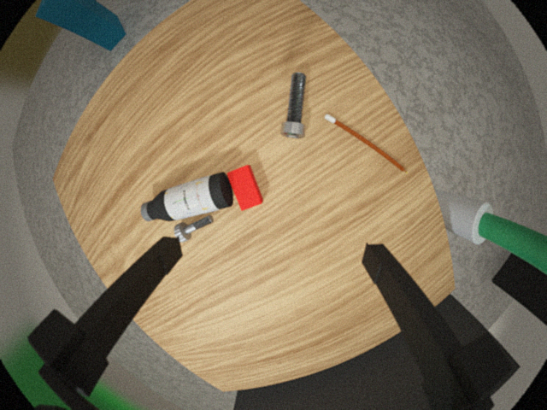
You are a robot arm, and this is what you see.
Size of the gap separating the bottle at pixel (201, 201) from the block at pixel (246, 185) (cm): 0.5
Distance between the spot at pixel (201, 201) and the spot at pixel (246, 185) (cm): 5.9
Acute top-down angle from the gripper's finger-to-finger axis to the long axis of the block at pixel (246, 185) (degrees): 69
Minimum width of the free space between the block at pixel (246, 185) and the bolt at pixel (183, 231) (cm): 4.6
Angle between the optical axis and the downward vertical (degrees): 12
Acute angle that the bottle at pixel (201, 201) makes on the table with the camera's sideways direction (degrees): 14
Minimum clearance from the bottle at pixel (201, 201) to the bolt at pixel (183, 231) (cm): 0.7
